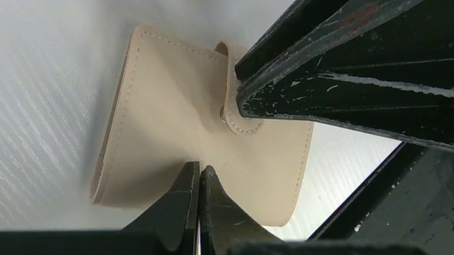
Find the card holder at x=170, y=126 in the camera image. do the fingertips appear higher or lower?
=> Lower
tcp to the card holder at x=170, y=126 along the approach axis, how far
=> 1.2 cm
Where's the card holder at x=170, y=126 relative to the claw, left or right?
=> Left
